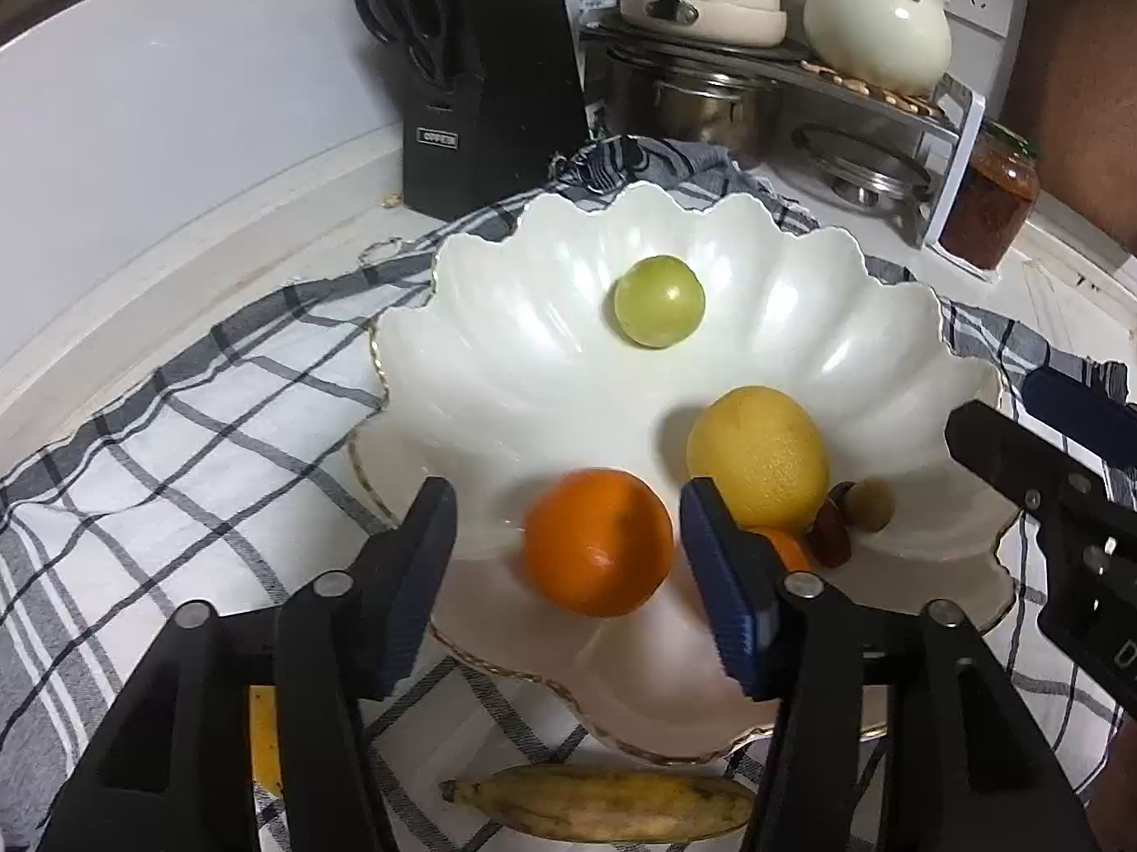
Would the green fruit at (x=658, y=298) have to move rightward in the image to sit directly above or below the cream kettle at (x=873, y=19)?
yes
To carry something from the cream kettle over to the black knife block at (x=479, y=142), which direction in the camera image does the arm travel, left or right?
left
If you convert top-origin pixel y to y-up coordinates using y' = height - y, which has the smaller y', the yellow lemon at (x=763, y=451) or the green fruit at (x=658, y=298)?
the yellow lemon
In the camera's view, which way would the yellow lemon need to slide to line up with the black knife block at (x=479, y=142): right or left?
left
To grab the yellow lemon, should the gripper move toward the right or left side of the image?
right
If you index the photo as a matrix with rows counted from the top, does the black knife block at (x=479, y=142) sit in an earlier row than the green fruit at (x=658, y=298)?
yes
